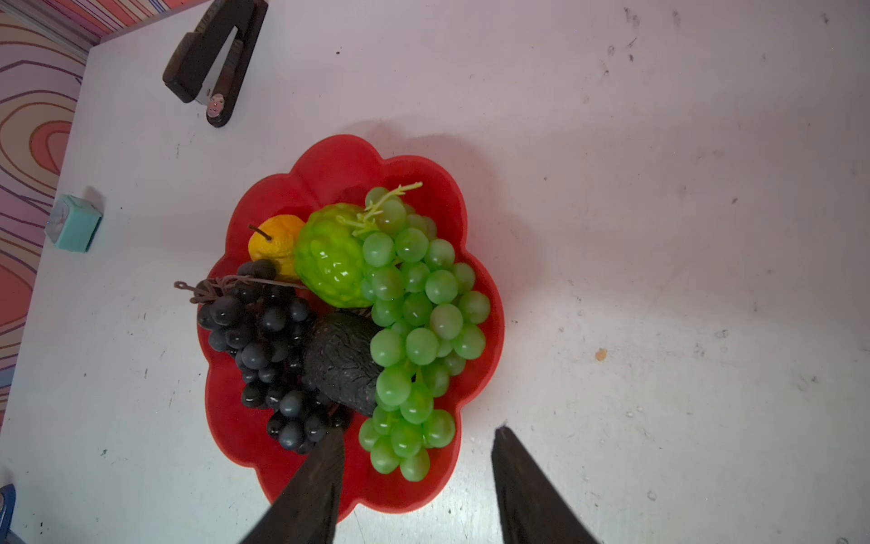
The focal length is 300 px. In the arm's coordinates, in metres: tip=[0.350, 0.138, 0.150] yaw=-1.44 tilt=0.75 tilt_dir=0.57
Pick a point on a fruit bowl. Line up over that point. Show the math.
Fruit bowl: at (339, 159)
Where the gripper would land: (471, 395)
Offset right in the picture ≈ -0.099 m
Offset up in the picture ≈ 0.160 m
Picture right, in the arm's axes = (cos(yaw), sin(yaw)) = (cos(-1.44), sin(-1.44)) = (0.130, -0.991)
Picture up, in the arm's axes = (-sin(yaw), cos(yaw)) = (0.991, 0.130)
Move = offset right × picture right + offset up × picture up = -0.099 × (0.130, -0.991) + 0.160 × (0.991, 0.130) = (0.146, 0.119) m
New position = tip + move = (0.350, 0.138) + (0.146, 0.119) = (0.496, 0.257) m
Length of the move = √(0.146² + 0.119²) = 0.188 m
Lined up before moving (within 0.02 m)? 0.188 ≥ 0.02, so no
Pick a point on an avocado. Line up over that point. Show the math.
Avocado: at (340, 363)
Where the gripper would land: (471, 395)
Offset right in the picture ≈ -0.085 m
Offset up in the picture ≈ 0.015 m
Picture right, in the arm's axes = (cos(yaw), sin(yaw)) = (cos(-1.44), sin(-1.44)) = (0.130, -0.991)
Picture up, in the arm's axes = (-sin(yaw), cos(yaw)) = (0.991, 0.130)
Move = offset right × picture right + offset up × picture up = -0.085 × (0.130, -0.991) + 0.015 × (0.991, 0.130) = (0.004, 0.086) m
New position = tip + move = (0.350, 0.138) + (0.004, 0.086) = (0.354, 0.224) m
Length of the move = √(0.004² + 0.086²) = 0.086 m
Lined up before moving (within 0.02 m)? 0.086 ≥ 0.02, so no
